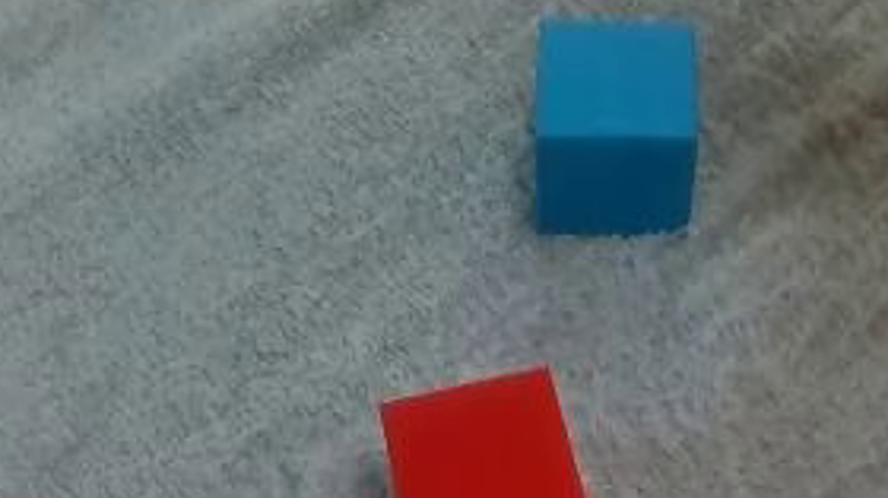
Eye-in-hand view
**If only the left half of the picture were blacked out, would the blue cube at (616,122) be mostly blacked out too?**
no

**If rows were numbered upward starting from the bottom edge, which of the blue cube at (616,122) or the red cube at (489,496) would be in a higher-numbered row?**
the blue cube

